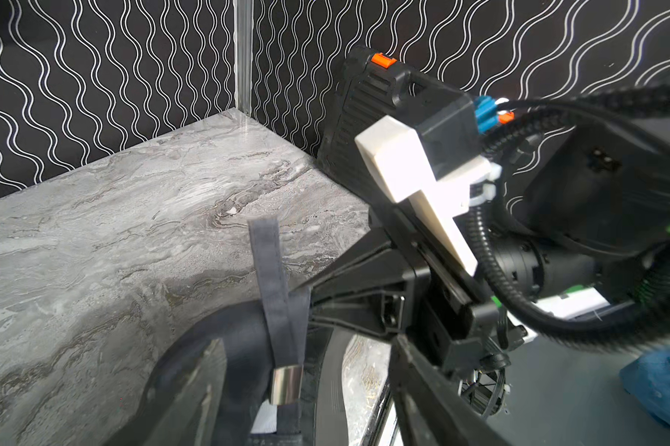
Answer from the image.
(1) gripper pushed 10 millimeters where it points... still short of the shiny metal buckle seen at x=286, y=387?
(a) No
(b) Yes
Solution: b
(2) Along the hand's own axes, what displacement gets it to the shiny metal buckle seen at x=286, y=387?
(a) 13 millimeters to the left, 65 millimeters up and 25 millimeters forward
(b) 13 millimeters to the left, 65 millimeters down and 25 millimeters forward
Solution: b
